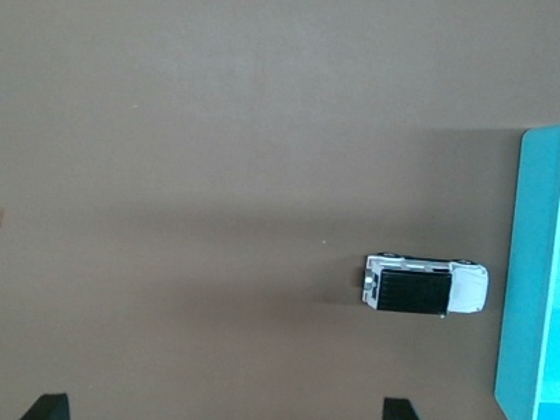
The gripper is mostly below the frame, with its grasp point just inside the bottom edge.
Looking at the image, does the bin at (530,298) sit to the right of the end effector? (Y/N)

Y

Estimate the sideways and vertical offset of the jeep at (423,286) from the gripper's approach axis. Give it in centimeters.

You'd move 16.7cm to the right and 4.8cm down.

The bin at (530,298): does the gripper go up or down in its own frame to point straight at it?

It's down in the gripper's frame.

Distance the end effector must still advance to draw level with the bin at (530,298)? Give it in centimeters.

33.2cm in the pointing direction.

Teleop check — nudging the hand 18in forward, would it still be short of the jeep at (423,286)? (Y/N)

N

